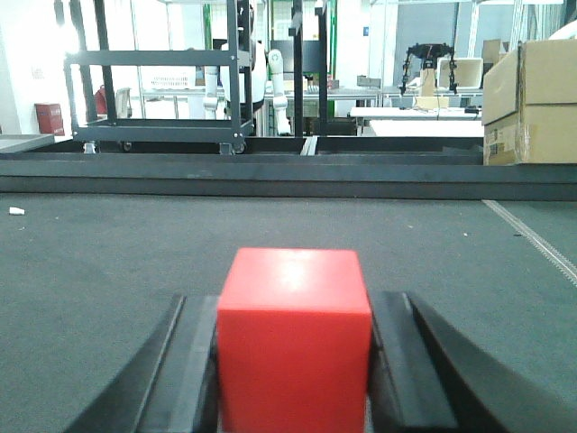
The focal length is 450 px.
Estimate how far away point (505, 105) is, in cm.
100.2
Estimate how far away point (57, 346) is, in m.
0.491
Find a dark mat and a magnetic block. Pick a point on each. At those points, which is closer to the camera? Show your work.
Dark mat: at (108, 262), depth ≈ 70.2 cm
Magnetic block: at (295, 343), depth ≈ 8.9 cm
Depths: 8.9 < 70.2
Answer: magnetic block
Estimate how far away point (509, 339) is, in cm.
49.8
